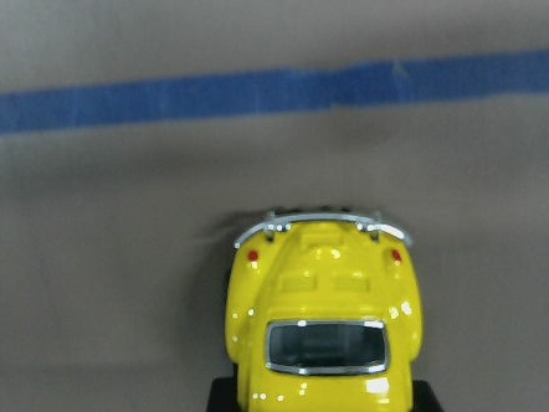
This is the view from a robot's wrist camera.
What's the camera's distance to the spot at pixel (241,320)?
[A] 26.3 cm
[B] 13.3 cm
[B] 13.3 cm
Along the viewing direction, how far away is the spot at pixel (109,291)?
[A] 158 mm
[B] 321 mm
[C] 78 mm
[A] 158 mm
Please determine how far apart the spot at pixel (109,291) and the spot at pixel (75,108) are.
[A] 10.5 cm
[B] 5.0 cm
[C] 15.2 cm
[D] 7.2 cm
[B] 5.0 cm
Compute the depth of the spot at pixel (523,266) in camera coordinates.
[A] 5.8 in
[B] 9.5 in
[A] 5.8 in
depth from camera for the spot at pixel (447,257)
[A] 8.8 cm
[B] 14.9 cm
[B] 14.9 cm
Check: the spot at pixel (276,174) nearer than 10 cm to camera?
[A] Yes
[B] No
[B] No
